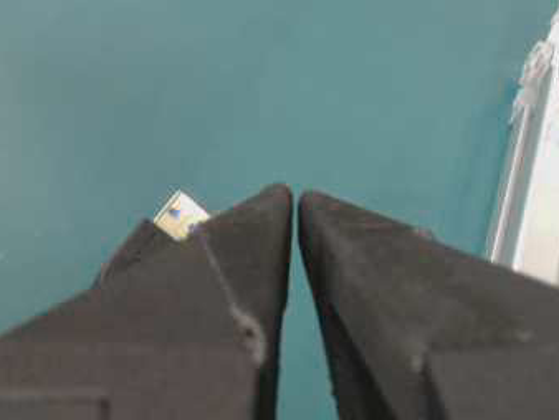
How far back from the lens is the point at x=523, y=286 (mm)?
Looks like 97 mm.
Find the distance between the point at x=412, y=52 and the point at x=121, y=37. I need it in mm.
Roughly 93 mm.
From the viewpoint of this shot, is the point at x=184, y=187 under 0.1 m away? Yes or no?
no
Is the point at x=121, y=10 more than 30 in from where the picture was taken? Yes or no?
no
